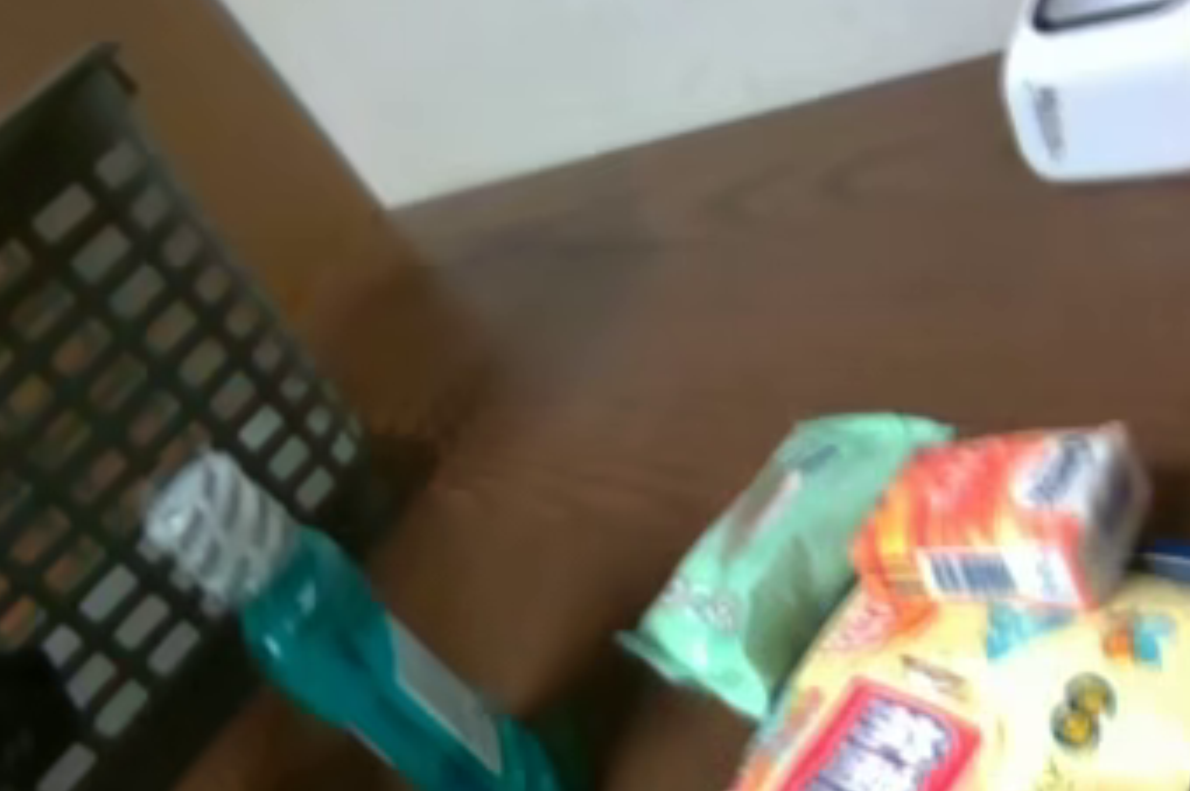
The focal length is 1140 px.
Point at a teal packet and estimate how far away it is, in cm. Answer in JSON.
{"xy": [761, 575], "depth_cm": 36.5}
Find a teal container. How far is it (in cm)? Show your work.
Pixel: (271, 572)
Opposite edges: (319, 715), (401, 628)
Size in the image = √((401 - 319)² + (715 - 628)²) = 120 px
True size ≈ 3.4 cm
Depth = focal length · true size / size in the image = 1140 · 3.4 / 120 = 32.3 cm
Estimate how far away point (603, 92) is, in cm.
81.5
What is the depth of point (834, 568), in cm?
36.8
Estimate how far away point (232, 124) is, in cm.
100.2
